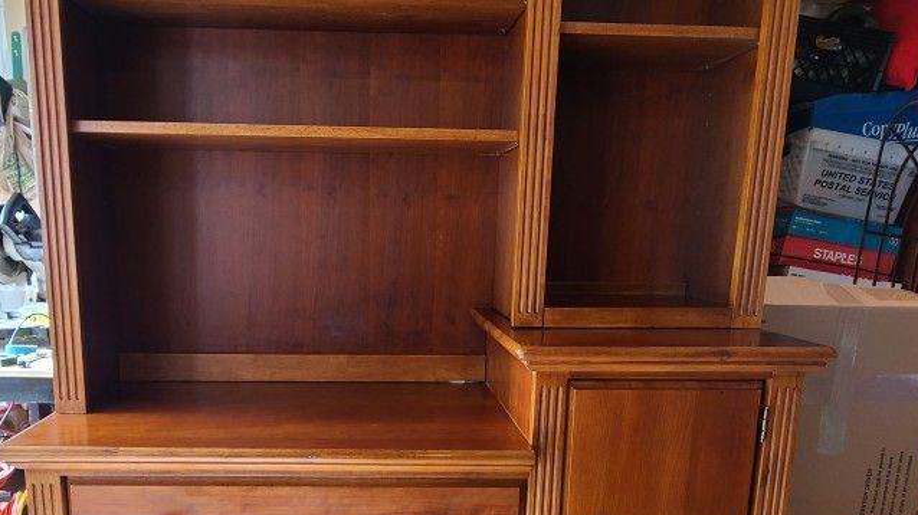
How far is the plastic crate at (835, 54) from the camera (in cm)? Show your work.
Endpoints: (794, 55), (889, 55)
Physical size: about 26.5 cm
Size in the image = 889 - 794 = 95 px
Focal length: about 670 px
Distance = focal length * physical size / size in the image = 670 * 26.5 / 95 = 186.9 cm
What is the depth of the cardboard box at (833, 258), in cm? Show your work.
Endpoints: (771, 250), (894, 269)
Physical size: about 36.4 cm
Size in the image = sqrt((894 - 771)^2 + (269 - 250)^2) = 124 px
Distance = focal length * physical size / size in the image = 670 * 36.4 / 124 = 196.7 cm
